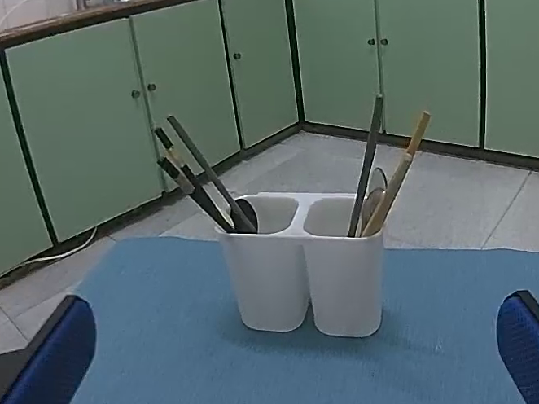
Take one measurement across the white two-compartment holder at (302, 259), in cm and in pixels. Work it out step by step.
Physical size ~ 14.1 cm
Edges: (226, 262), (381, 266)
Size in pixels = sqrt((381 - 226)**2 + (266 - 262)**2) = 155 px
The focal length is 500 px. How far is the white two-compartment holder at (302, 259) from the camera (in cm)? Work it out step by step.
Depth = focal length * physical size / size in pixels = 500 * 14.1 / 155 = 45.5 cm
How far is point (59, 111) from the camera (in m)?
1.513
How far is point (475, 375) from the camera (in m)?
0.393
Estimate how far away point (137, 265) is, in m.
0.622
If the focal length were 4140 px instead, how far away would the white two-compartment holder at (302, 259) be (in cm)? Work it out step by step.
Depth = focal length * physical size / size in pixels = 4140 * 14.1 / 155 = 376.6 cm
